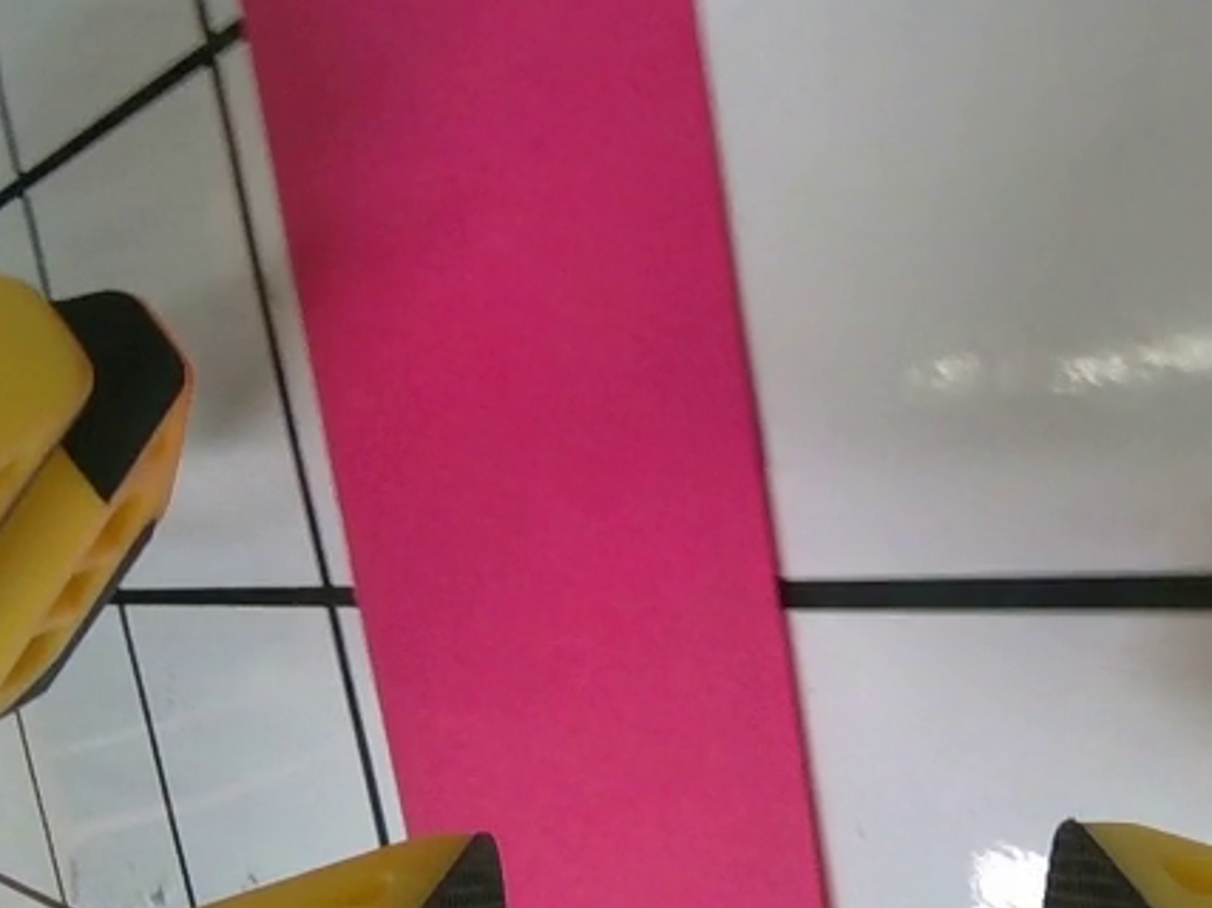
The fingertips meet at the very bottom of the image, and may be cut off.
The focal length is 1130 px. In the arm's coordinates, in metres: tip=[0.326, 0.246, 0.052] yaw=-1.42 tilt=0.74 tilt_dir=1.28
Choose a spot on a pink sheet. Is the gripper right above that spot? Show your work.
Pink sheet: at (472, 12)
Going straight down, the gripper lands at: (1000, 737)
Error right in the picture ≈ -0.078 m
Error up in the picture ≈ 0.087 m
Picture right, in the arm's axes = (cos(yaw), sin(yaw)) = (cos(-1.42), sin(-1.42)) = (0.150, -0.989)
Picture up, in the arm's axes = (-sin(yaw), cos(yaw)) = (0.989, 0.150)
Move = error right × picture right + error up × picture up = -0.078 × (0.150, -0.989) + 0.087 × (0.989, 0.150) = (0.074, 0.090) m
Target = tip + move = (0.326, 0.246) + (0.074, 0.090) = (0.400, 0.336) m
Length of the move = √(0.074² + 0.090²) = 0.117 m
Lined up (within 0.02 m)? 0.117 ≥ 0.02, so no
